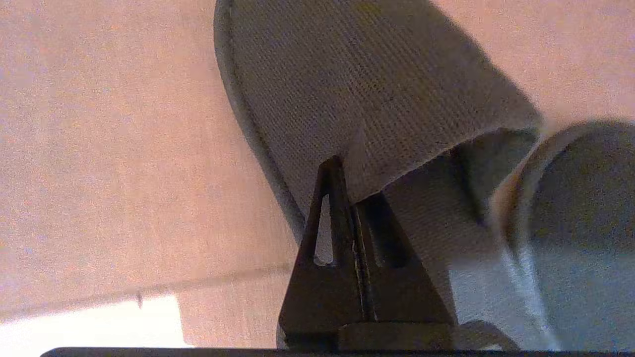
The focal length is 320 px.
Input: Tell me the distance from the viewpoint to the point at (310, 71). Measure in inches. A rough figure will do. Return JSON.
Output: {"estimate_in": 6}
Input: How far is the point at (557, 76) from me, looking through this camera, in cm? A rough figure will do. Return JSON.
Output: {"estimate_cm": 20}
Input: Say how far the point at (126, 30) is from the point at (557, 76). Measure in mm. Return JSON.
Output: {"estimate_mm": 254}
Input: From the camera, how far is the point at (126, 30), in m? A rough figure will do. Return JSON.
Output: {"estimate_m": 0.17}
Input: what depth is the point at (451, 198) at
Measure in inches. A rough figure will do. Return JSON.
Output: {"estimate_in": 7}
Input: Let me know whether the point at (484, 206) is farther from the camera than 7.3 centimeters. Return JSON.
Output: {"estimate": true}
